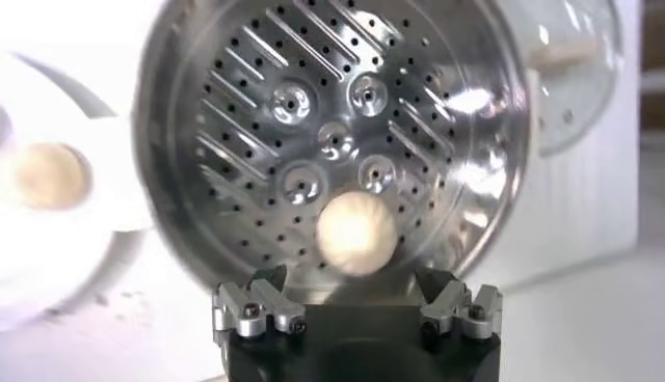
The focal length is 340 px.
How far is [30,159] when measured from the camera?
0.392 m

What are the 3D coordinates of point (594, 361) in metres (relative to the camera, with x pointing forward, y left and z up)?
(0.371, -0.284, -0.186)

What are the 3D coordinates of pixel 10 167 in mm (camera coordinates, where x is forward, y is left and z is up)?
(392, 378, 29)

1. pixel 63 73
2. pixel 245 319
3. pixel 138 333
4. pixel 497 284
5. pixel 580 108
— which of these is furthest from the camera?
pixel 580 108

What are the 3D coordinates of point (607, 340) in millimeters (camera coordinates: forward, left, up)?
(386, -310, -170)

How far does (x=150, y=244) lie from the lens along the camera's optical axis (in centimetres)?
44.3

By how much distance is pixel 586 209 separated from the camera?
62.2cm

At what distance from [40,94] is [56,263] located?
0.667ft

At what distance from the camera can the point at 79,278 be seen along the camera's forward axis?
1.385 feet

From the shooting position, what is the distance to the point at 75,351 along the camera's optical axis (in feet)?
1.439

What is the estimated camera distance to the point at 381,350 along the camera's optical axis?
0.133 meters

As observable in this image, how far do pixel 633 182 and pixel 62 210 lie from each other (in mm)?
927

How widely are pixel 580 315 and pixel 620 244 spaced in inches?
6.69

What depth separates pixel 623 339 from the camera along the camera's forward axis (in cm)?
38.3

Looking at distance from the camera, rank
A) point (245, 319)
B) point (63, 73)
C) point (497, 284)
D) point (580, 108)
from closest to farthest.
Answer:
1. point (245, 319)
2. point (63, 73)
3. point (497, 284)
4. point (580, 108)

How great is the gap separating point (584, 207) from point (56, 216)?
82.6cm

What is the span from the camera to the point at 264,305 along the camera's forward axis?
0.155 meters

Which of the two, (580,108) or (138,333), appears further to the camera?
(580,108)

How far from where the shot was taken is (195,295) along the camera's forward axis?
46.8cm

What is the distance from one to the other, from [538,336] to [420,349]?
0.368 metres

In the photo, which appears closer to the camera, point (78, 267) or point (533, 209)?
point (78, 267)

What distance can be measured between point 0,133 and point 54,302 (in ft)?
0.691

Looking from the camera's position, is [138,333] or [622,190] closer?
[138,333]
